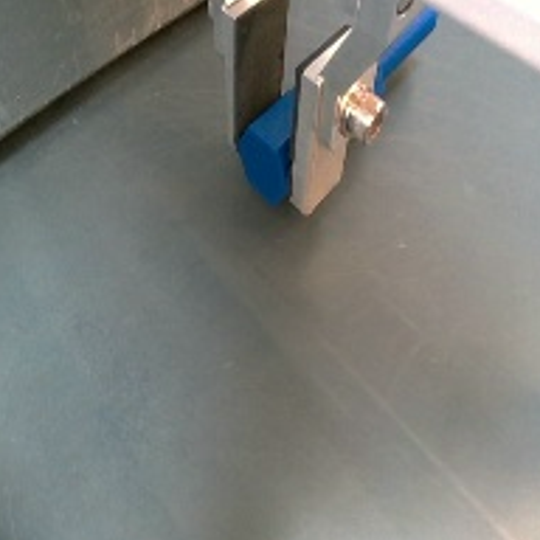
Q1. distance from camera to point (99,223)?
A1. 0.15 m

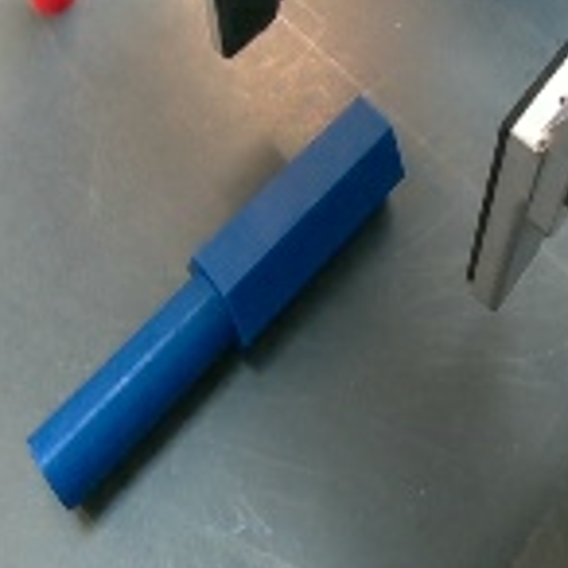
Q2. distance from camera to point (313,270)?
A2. 0.15 m

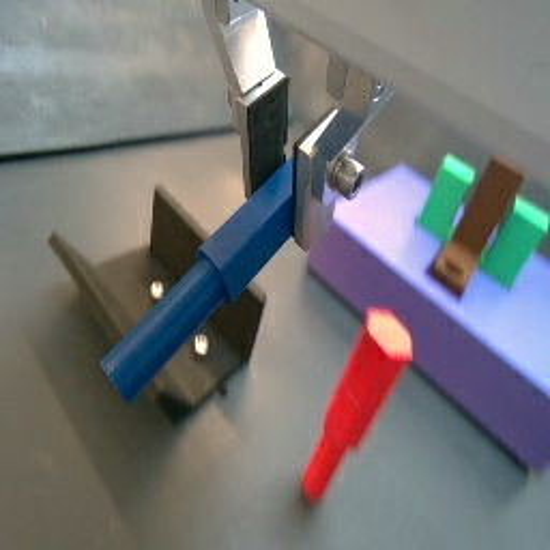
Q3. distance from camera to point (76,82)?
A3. 0.36 m

